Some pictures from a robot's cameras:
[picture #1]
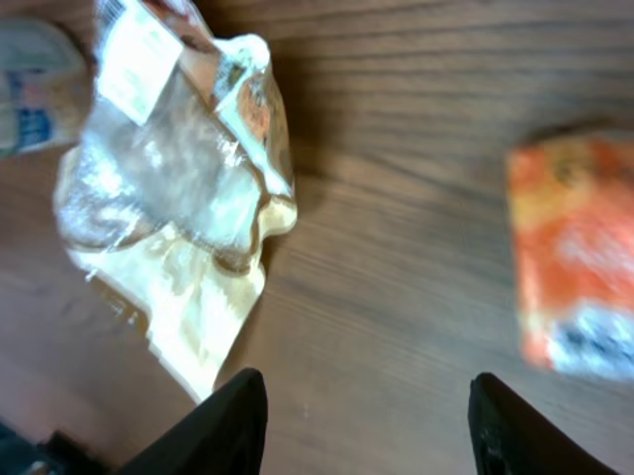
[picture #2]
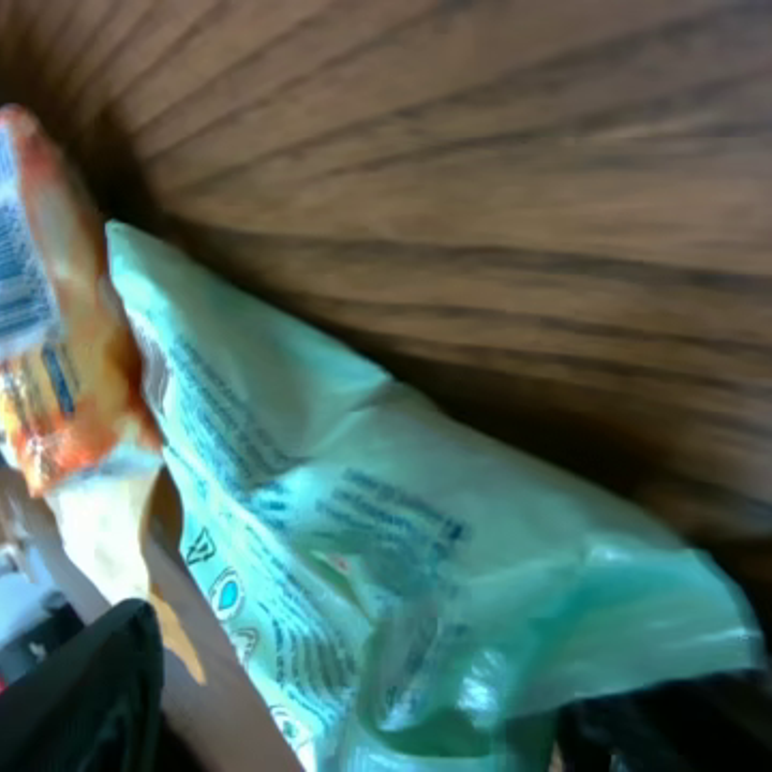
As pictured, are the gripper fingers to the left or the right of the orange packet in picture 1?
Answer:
left
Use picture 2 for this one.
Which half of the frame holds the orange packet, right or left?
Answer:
left
